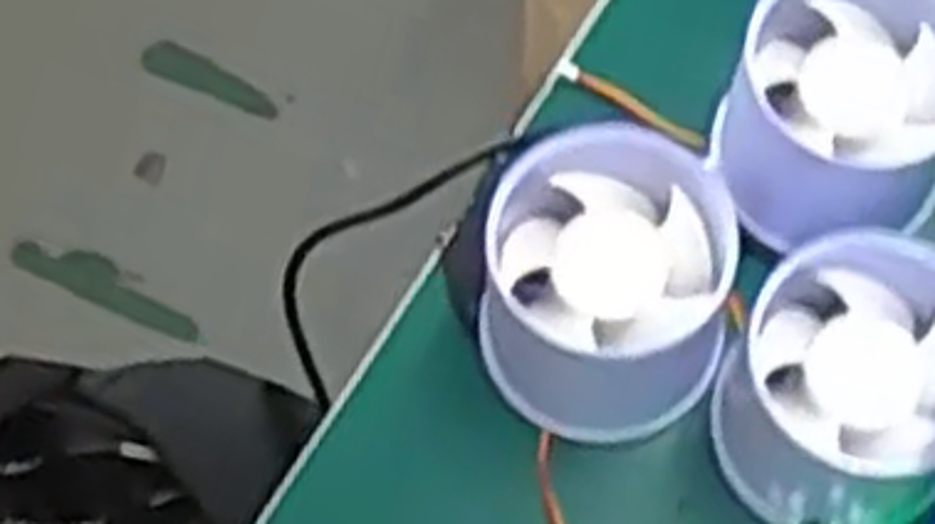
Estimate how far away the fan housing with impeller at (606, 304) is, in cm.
38.0
